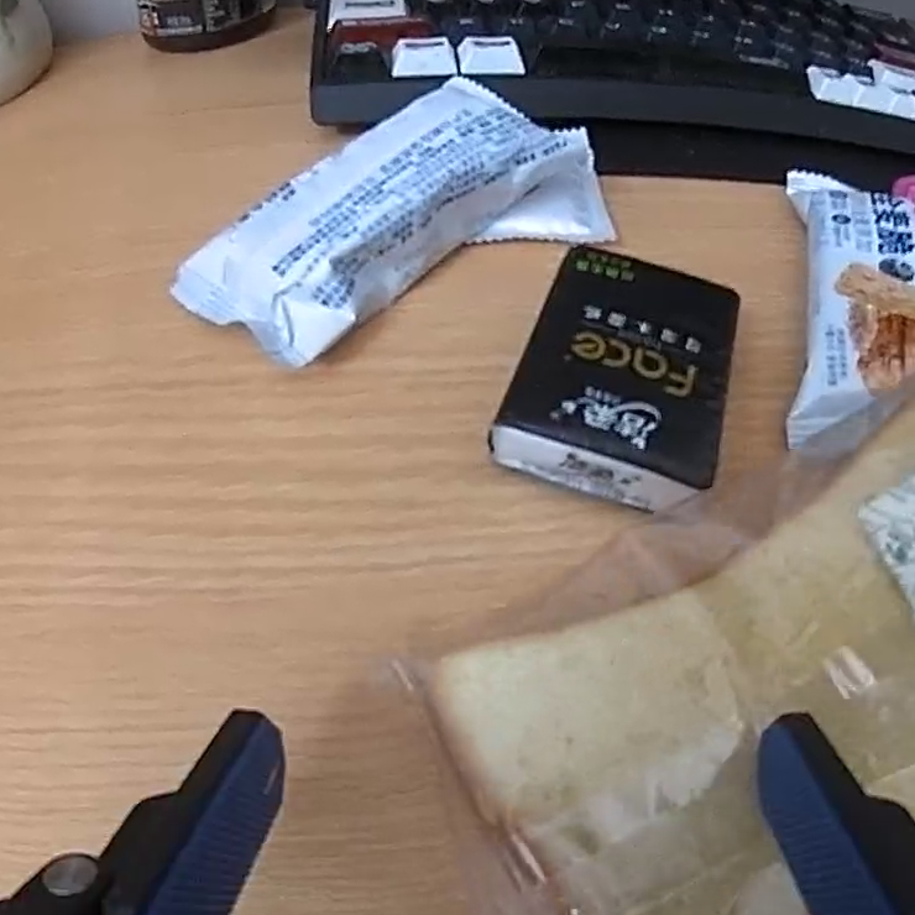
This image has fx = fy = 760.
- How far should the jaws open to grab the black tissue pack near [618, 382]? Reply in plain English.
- Around 46 millimetres across.
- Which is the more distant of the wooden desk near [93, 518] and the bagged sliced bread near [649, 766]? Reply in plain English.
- Farther: the wooden desk
